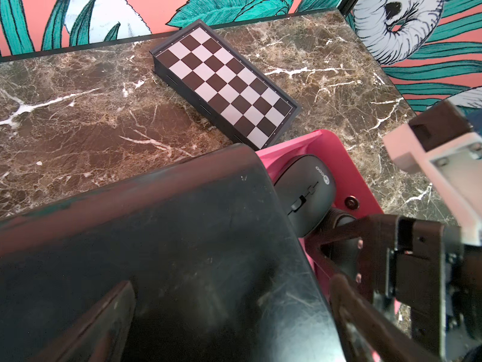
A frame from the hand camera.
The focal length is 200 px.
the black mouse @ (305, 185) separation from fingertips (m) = 0.127
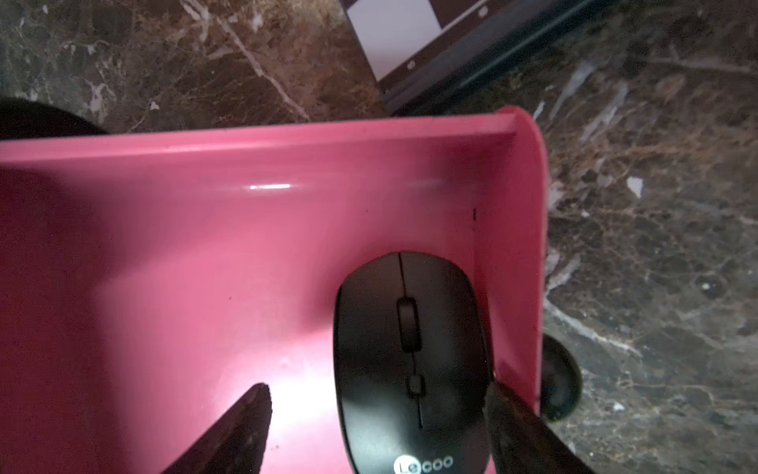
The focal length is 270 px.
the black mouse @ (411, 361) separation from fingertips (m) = 0.017
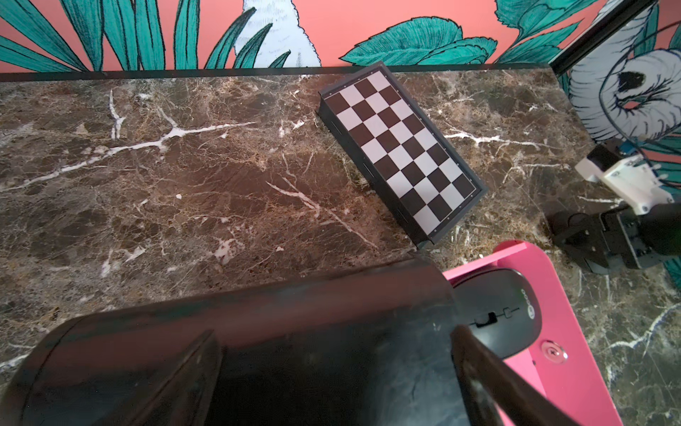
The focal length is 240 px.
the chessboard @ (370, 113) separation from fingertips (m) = 0.305
